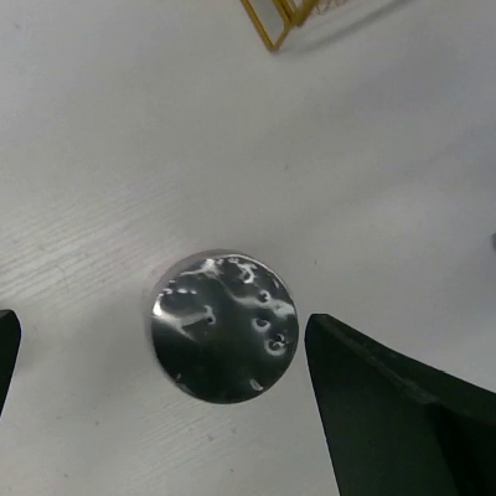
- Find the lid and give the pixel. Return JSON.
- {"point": [225, 326]}
